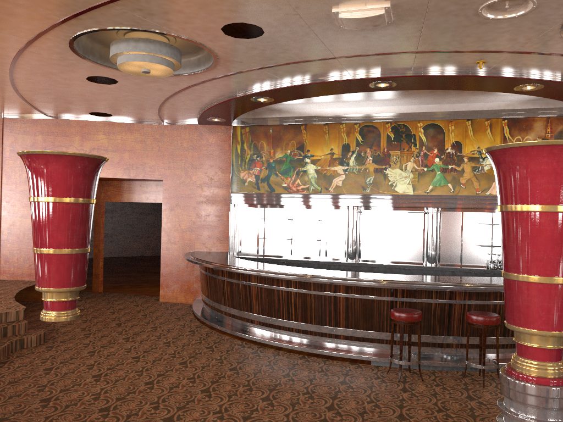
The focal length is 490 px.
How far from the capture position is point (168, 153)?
32.1ft

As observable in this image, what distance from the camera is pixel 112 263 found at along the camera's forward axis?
17.4 metres

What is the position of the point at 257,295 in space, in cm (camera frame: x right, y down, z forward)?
(-34, 109, 685)

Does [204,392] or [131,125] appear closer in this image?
[204,392]

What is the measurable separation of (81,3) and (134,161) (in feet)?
18.3

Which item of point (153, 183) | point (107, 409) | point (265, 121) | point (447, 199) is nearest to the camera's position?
point (107, 409)

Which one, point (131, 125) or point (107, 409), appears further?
point (131, 125)

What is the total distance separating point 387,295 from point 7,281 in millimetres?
7370

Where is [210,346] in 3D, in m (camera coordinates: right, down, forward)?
(-0.95, 1.73, 6.56)

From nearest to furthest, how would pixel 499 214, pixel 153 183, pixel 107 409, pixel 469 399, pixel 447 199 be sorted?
pixel 499 214 → pixel 107 409 → pixel 469 399 → pixel 447 199 → pixel 153 183

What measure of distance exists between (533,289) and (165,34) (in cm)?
446

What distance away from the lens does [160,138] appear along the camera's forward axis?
980cm

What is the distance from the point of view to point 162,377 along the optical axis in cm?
527

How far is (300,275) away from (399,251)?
3.40m

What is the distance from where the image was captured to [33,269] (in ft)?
31.1

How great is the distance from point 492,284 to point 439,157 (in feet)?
11.4

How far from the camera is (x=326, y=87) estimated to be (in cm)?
663

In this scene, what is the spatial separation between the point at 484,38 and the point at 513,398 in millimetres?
4241

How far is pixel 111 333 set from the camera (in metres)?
7.10

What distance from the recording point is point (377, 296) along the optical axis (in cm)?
599

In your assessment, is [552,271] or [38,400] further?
[38,400]

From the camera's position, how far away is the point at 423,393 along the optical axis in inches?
196

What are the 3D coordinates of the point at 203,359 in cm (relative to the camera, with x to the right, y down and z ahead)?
(-96, 173, 597)
